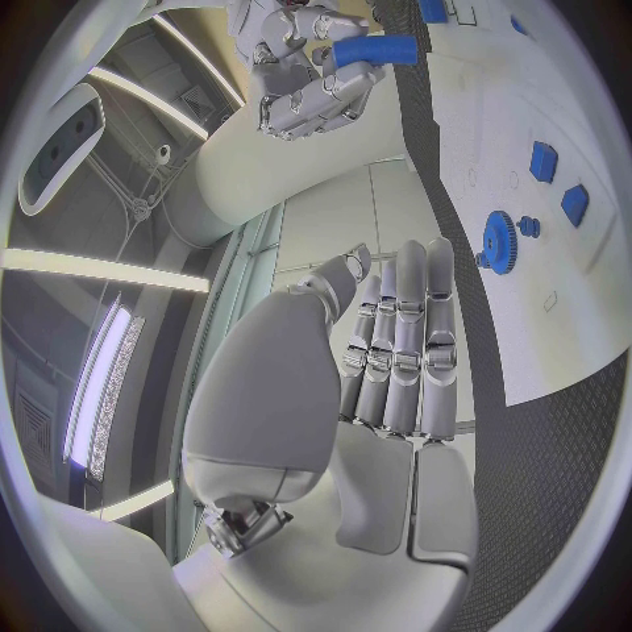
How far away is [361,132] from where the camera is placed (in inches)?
33.03

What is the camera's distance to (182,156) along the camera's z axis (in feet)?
4.002

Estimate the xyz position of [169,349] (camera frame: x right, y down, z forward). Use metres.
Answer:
(-1.306, 0.227, 1.223)

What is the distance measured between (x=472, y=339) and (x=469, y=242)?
0.510ft

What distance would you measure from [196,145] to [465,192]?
2362 millimetres

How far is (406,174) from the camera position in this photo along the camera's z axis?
1151 millimetres

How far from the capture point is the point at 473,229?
212mm

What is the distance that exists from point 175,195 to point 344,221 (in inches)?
56.93

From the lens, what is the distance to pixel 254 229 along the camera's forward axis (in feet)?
5.582

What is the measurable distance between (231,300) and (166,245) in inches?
29.06

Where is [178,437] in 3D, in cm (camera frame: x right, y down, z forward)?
(-109.9, 75.4, 101.5)

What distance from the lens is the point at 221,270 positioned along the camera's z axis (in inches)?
54.05

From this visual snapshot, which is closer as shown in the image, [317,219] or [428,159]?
[428,159]

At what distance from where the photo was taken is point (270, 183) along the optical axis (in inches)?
42.50

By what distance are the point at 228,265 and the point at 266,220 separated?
0.628 m

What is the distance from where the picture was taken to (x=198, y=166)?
991 mm

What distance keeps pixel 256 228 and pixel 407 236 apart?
1452 millimetres

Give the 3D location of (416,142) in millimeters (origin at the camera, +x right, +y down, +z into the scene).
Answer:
(288, -414, 390)

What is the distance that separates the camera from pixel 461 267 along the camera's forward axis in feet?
0.992

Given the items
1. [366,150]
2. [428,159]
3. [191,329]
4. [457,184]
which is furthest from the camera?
[191,329]

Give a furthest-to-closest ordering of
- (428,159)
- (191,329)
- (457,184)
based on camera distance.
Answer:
(191,329), (428,159), (457,184)

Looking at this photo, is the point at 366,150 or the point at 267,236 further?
the point at 267,236

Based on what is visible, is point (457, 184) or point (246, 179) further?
point (246, 179)
